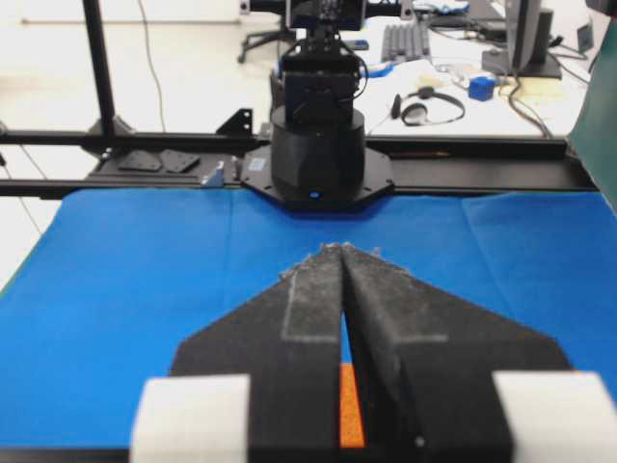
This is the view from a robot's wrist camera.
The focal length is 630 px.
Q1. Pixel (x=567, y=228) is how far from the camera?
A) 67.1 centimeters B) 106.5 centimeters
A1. A)

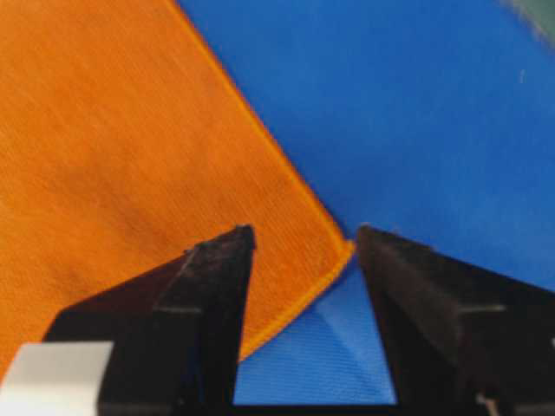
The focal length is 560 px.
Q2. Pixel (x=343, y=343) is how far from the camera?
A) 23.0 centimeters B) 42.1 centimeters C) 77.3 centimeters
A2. A)

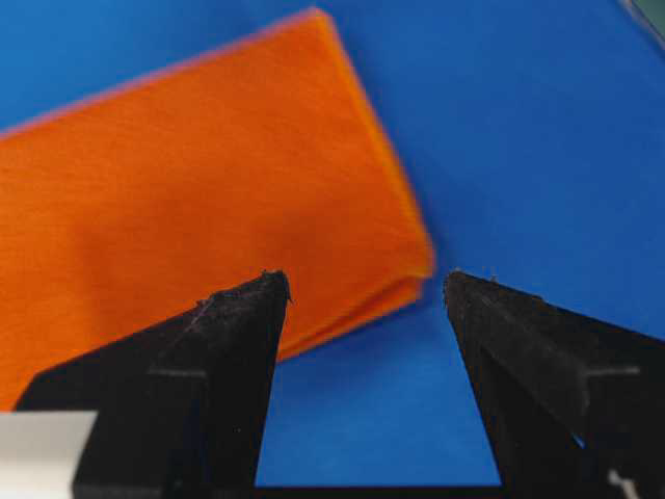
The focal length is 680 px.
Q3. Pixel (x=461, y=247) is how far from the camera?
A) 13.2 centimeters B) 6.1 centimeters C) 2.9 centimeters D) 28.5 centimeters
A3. D)

